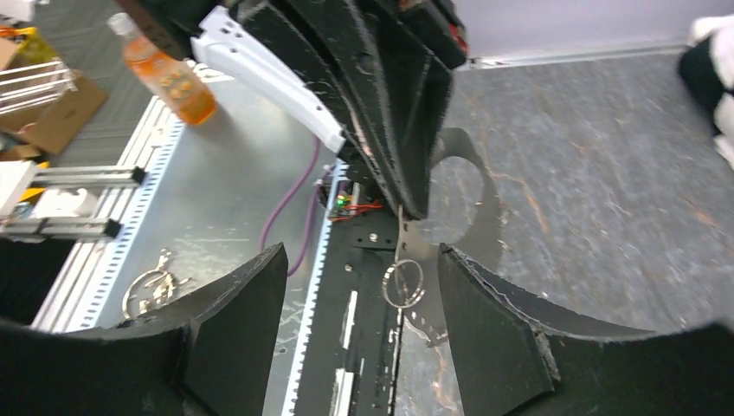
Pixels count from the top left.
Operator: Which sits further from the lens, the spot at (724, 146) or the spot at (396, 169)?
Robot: The spot at (724, 146).
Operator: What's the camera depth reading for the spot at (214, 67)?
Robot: 43.2 cm.
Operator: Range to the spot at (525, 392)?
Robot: 6.8 cm.
